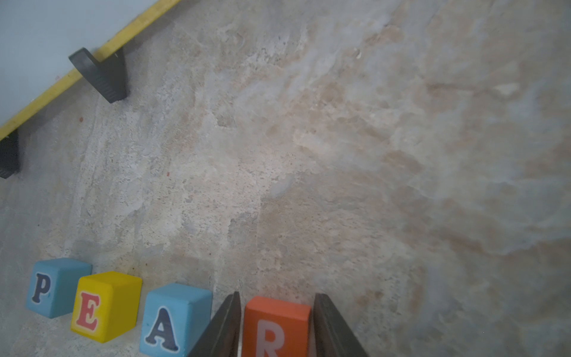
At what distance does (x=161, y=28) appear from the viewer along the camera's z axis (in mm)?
156

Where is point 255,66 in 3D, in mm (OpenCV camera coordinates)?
(-13, -72, 127)

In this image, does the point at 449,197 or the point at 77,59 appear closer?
the point at 449,197

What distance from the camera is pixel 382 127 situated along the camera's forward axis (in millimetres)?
100

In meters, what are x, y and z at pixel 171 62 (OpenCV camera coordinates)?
(-0.078, -0.088, 0.149)

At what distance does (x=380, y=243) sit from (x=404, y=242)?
0.033 feet

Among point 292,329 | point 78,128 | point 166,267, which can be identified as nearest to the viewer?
point 292,329

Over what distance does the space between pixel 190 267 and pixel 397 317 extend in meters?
0.112

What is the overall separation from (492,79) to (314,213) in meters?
0.097

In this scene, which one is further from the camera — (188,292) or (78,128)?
(78,128)

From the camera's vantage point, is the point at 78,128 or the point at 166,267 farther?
the point at 78,128

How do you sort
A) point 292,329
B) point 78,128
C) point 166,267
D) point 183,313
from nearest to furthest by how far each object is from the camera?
1. point 292,329
2. point 183,313
3. point 166,267
4. point 78,128

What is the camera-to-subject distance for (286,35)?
0.402ft

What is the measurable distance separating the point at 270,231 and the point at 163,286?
0.080m

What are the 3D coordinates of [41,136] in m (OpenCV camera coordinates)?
(-0.219, -0.046, 0.187)

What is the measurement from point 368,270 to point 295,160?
0.205 feet

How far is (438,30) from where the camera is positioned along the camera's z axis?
0.322 ft

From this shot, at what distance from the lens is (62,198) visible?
0.168m

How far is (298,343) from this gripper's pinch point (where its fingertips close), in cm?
1.9

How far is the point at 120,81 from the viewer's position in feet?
0.507

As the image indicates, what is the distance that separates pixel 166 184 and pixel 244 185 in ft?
0.192

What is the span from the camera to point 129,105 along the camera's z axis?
0.157 meters

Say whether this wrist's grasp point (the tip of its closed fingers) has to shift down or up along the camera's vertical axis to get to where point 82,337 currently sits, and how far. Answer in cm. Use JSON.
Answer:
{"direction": "down", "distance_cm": 4.9}

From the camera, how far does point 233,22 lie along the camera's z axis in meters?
0.136

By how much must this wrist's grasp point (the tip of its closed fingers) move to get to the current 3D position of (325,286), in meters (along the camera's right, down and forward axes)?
(0.024, -0.006, 0.003)

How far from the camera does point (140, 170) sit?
14.5cm

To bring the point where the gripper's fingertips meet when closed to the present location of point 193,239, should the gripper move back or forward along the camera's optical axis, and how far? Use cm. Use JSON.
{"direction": "forward", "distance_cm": 3.0}
